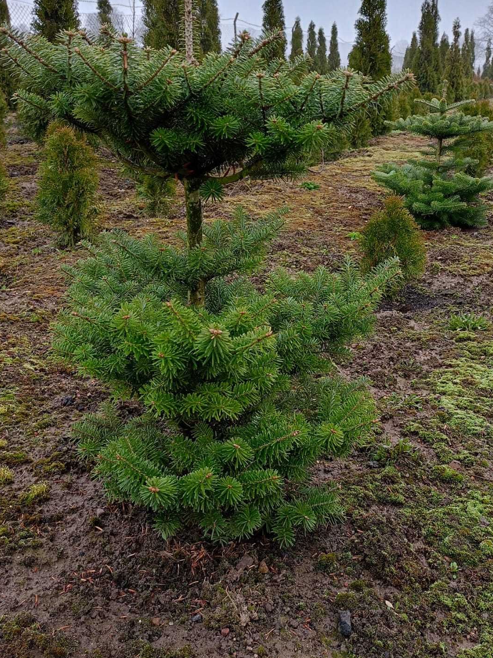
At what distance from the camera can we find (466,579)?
2.34m

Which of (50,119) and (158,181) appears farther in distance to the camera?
(158,181)

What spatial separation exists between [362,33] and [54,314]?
39.4 feet

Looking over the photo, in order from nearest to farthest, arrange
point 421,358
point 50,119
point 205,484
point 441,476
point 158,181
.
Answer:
point 205,484 → point 50,119 → point 441,476 → point 421,358 → point 158,181

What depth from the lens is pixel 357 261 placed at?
5.67 m

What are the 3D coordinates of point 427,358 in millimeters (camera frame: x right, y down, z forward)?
(1456, 232, 4198)

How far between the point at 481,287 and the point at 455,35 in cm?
1745

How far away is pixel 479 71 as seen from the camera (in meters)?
53.2

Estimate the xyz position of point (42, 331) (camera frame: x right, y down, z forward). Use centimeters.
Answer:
(-164, 0, 440)

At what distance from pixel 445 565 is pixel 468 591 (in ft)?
0.47

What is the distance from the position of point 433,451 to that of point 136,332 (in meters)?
2.11

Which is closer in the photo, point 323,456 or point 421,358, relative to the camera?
point 323,456

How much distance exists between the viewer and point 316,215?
24.5 ft

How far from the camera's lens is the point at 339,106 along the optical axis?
185cm

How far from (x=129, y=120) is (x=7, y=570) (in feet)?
6.30

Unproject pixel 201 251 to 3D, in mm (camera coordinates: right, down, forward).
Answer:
(-184, -321, 2168)

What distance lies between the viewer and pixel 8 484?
285cm

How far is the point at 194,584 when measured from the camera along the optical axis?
230 centimetres

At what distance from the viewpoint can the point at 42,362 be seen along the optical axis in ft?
13.0

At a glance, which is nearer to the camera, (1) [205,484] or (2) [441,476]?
(1) [205,484]

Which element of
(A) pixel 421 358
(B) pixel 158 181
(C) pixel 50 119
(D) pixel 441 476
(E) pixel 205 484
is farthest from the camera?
(B) pixel 158 181

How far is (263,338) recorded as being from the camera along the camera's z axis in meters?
1.77

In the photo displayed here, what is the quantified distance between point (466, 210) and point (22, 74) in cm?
641
